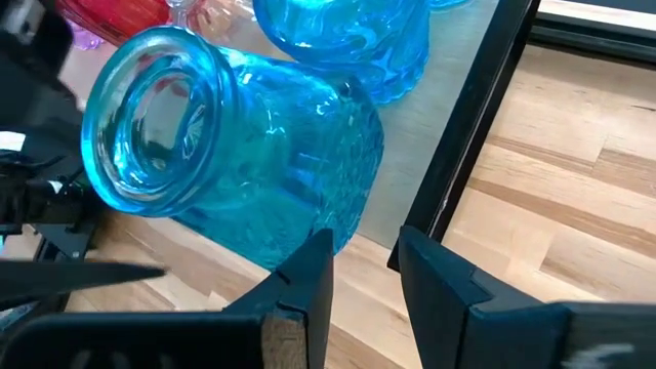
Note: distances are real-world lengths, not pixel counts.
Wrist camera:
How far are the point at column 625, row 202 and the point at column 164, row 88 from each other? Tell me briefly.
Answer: Roughly 33.2 cm.
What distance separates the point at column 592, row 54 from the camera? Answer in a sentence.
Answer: It's roughly 28.0 cm from the lens.
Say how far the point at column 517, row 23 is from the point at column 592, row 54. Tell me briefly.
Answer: approx 20.3 cm
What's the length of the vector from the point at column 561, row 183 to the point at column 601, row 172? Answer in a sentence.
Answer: It comes to 3.0 cm.
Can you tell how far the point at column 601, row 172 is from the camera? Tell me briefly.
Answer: 27.2 cm.
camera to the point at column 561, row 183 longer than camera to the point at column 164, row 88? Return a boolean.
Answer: True
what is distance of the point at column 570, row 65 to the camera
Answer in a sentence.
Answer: That's 28.7 cm.
